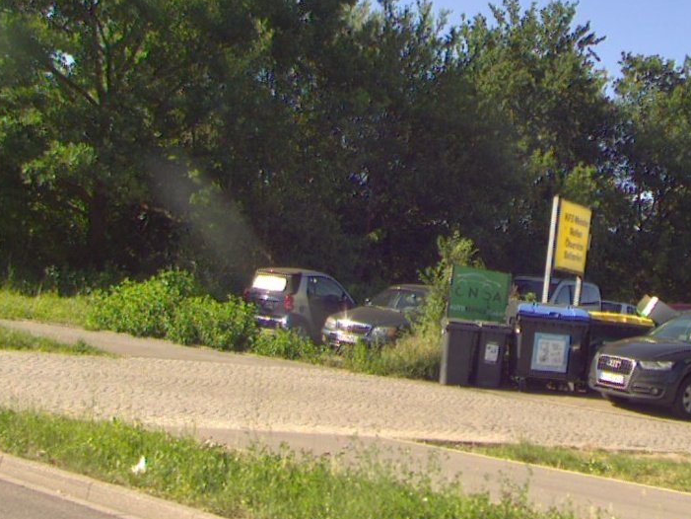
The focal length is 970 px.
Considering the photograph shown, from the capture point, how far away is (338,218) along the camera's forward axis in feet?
84.2

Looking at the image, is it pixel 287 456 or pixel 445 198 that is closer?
pixel 287 456

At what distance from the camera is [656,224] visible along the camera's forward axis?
134ft

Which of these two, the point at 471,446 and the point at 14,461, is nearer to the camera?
the point at 14,461

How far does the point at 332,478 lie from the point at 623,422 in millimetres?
6993

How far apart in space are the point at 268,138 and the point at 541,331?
9125 millimetres

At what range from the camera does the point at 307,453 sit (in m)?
9.01

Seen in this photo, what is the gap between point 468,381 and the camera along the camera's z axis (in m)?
16.1

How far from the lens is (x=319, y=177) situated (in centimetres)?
2562

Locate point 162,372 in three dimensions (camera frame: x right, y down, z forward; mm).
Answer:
(-2592, 1565, 14096)

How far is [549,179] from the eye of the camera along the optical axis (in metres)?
32.9

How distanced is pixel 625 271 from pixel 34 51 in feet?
78.3

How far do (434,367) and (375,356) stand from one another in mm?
1029

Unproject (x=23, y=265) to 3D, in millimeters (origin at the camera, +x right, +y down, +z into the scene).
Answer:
(-8041, 208, 25241)

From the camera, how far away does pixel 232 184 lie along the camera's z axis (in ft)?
76.1

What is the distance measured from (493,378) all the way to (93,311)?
9899 millimetres

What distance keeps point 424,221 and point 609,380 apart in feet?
50.3

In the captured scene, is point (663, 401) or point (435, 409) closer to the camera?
point (435, 409)

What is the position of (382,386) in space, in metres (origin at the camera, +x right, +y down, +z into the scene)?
(0.59, 1.86, 14.69)

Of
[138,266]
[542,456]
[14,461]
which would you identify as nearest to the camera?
[14,461]

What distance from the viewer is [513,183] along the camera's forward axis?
28612mm

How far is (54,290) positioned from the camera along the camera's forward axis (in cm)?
2329

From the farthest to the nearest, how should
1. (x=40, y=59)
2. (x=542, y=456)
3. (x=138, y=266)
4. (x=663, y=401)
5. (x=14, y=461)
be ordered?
(x=138, y=266) > (x=40, y=59) > (x=663, y=401) > (x=542, y=456) > (x=14, y=461)
